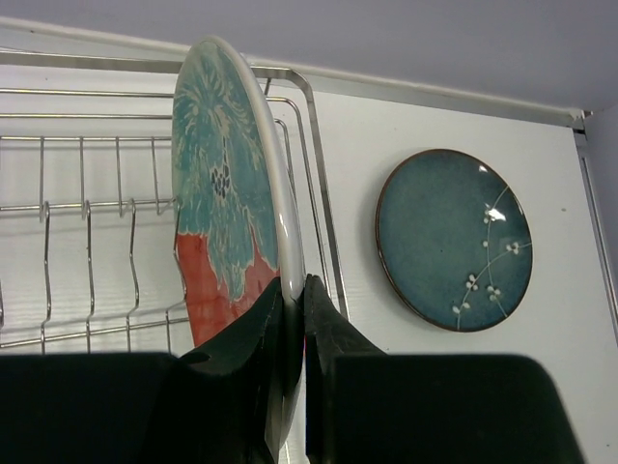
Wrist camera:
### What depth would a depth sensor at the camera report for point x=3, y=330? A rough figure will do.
31 cm

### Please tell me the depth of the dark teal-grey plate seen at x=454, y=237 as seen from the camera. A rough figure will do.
45 cm

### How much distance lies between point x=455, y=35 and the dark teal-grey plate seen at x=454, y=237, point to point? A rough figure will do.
23 cm

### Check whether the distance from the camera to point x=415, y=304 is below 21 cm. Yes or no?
no

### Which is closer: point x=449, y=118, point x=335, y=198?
point x=335, y=198

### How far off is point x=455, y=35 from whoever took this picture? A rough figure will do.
42 cm

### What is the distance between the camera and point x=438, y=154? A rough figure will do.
45 cm

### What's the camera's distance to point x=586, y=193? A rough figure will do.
55 cm

